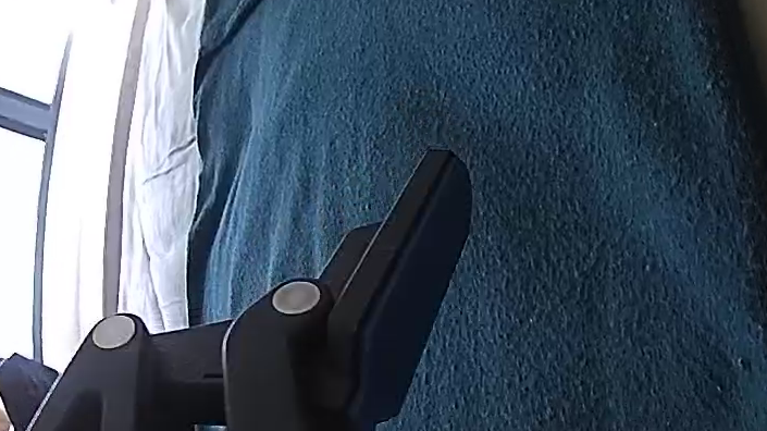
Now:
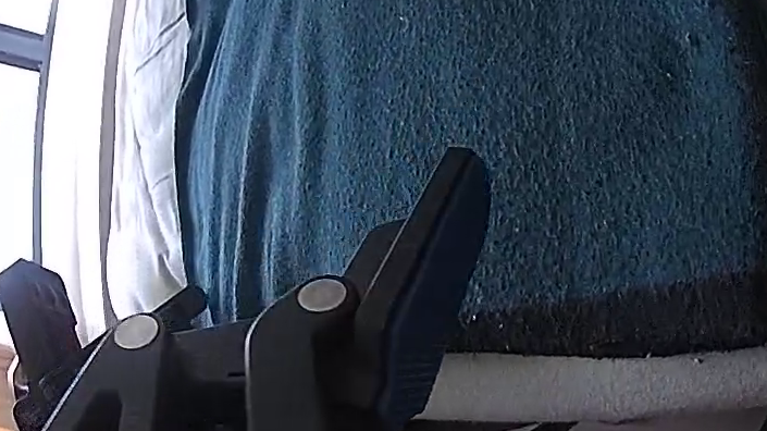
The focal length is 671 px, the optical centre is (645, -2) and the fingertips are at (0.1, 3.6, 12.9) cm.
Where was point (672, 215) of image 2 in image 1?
out of view
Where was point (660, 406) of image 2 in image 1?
out of view
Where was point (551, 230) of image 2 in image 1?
out of view
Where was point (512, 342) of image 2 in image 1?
out of view
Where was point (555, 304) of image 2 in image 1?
out of view
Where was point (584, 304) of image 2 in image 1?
out of view
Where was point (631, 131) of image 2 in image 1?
[680, 430]
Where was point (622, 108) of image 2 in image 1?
[672, 407]
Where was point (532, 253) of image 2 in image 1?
out of view
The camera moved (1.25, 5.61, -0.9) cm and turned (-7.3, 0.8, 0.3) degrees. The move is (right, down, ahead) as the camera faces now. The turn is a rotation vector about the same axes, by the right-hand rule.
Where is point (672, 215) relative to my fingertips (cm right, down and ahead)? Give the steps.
Match in image 1: out of view, so can't triangulate
Depth by eye ~ 14.7 cm
Right of the camera = (x - centre x) * depth / focal length = (672 - 645) * 14.7 / 671 = 0.6 cm
Down from the camera = (y - centre y) * depth / focal length = (215 - (-2)) * 14.7 / 671 = 4.8 cm
Offset = (right, down, depth) - fingertips = (0.6, 4.8, 14.7) - (0.1, 3.6, 12.9) = (0.5, 1.2, 1.8) cm
If I closed now, would that point be between the fingertips? maybe
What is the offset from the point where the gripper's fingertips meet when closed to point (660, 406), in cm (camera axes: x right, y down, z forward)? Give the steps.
Match in image 1: out of view, so can't triangulate
Depth by eye ~ 14.8 cm
Right of the camera ~ 0.4 cm
Down from the camera ~ 10.4 cm
Offset = (right, down, depth) - fingertips = (0.4, 10.4, 14.8) - (0.1, 3.6, 12.9) = (0.3, 6.8, 1.9) cm
If I closed now, would that point be between the fingertips? no
